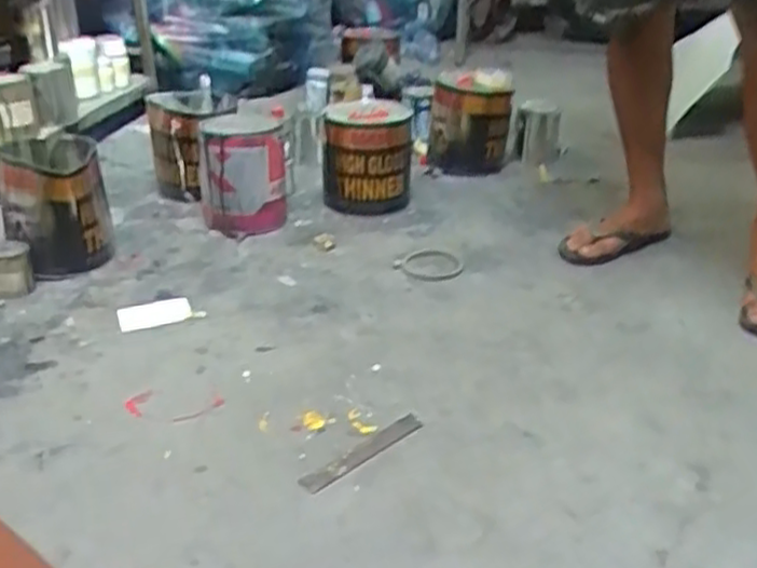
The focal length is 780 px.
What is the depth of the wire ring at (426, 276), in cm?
139.2
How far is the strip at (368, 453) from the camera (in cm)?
93.9
